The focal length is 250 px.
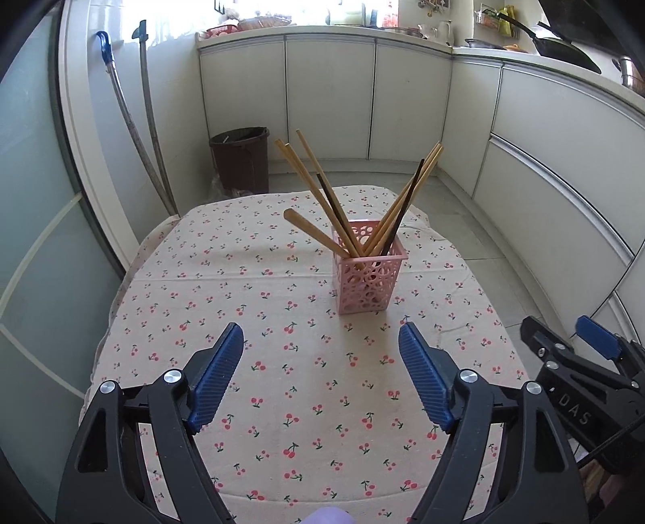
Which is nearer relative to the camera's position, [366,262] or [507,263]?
[366,262]

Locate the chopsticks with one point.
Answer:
(319, 194)

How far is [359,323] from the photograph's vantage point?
0.318 meters

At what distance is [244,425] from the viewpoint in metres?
0.217

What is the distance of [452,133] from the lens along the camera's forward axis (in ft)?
3.297

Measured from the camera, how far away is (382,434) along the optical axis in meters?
0.211

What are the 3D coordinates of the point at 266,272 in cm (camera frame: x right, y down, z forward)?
(-8.7, 1.5, 38.4)

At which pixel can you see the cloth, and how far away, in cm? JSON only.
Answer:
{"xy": [250, 290], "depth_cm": 35.7}

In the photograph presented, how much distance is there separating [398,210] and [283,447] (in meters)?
0.298

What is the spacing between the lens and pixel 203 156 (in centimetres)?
99.9

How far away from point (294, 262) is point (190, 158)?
2.722 ft

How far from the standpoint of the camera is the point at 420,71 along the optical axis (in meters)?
0.863

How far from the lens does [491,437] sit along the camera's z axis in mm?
186

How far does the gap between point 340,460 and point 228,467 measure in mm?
117

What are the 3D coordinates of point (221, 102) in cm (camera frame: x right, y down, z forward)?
(-47.7, -76.0, 92.5)

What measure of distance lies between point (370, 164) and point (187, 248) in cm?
108.7

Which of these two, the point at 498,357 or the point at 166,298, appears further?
the point at 166,298

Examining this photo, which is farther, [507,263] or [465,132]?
[465,132]

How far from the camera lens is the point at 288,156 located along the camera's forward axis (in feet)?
0.853

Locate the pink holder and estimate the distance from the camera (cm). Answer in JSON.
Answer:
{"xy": [368, 278], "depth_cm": 28.1}
